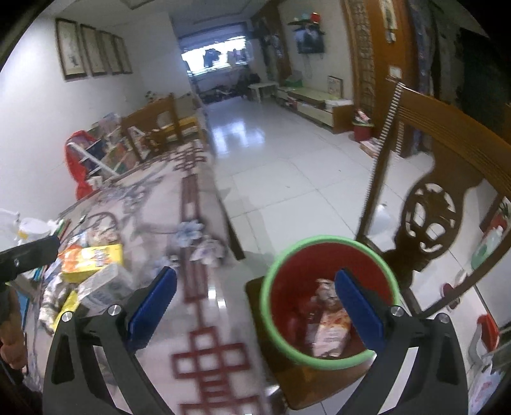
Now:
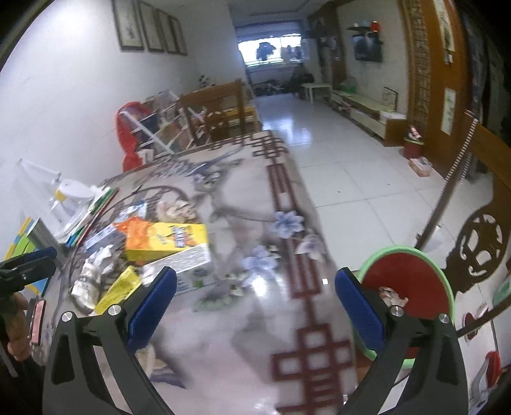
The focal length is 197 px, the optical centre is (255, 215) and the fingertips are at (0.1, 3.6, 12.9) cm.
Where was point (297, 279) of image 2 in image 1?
[190, 284]
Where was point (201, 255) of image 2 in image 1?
[111, 271]
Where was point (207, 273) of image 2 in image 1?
[120, 286]
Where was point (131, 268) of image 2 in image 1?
[73, 289]
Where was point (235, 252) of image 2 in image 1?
[146, 265]
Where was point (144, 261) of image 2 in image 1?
[79, 282]
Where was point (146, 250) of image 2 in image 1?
[76, 272]
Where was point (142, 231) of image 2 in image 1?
[72, 257]
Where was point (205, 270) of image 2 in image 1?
[117, 283]
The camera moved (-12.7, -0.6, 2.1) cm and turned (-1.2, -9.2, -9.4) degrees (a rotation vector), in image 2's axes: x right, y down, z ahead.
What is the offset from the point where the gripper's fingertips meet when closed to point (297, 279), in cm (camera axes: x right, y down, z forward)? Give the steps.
Same point in image 1: (190, 284)
Lens distortion: too large to triangulate
Depth by eye ≈ 26.3 cm
Right of the camera ≈ 5.9 cm
Down from the camera ≈ 9.0 cm
Offset = (right, down, depth) − fingertips = (5.9, 9.0, 26.3) − (0.1, 3.6, 12.9) = (5.8, 5.4, 13.4) cm
Between the fingers? no
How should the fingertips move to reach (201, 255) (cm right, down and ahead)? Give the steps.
Same point in image 1: (111, 271)
Lens distortion: too large to triangulate
Depth by eye ≈ 26.1 cm
Right of the camera ≈ -7.4 cm
Down from the camera ≈ 5.5 cm
Offset = (right, down, depth) − fingertips = (-7.4, 5.5, 26.1) − (0.1, 3.6, 12.9) = (-7.5, 1.9, 13.2) cm
Between the fingers? no
